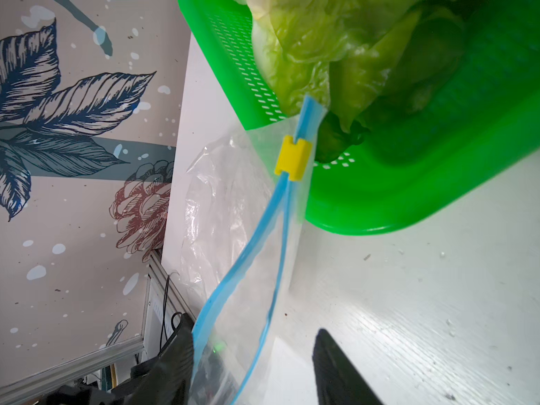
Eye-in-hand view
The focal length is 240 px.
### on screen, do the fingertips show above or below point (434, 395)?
above

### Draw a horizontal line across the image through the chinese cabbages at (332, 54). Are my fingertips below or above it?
below

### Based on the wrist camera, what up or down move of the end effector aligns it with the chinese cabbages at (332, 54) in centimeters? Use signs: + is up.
10.0

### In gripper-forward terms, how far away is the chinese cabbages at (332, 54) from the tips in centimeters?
9.2

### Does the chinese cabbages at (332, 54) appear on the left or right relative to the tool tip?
right

